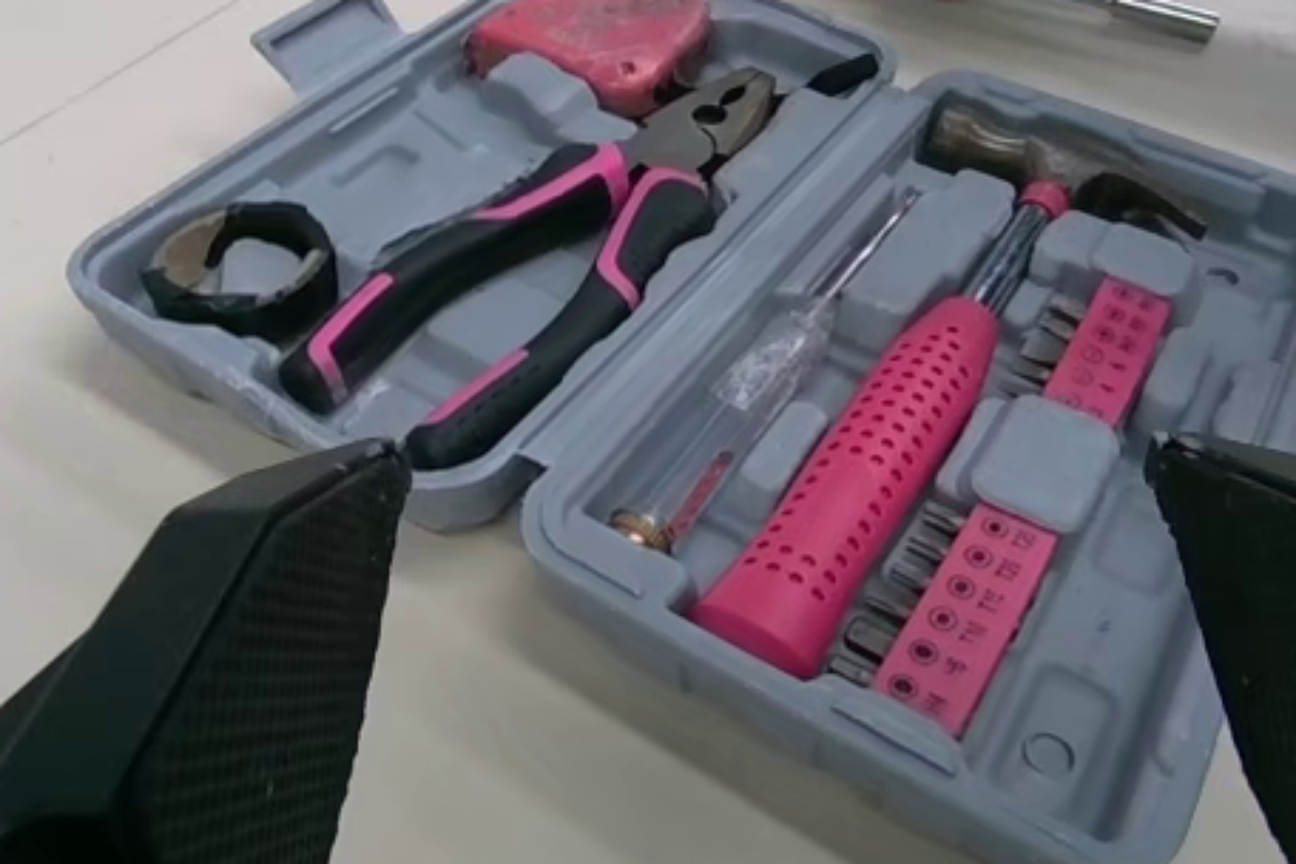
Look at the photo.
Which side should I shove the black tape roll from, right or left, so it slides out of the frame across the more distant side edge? left
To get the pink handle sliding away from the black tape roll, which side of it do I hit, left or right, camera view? left
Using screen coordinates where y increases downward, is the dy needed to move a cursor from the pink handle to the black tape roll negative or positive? negative
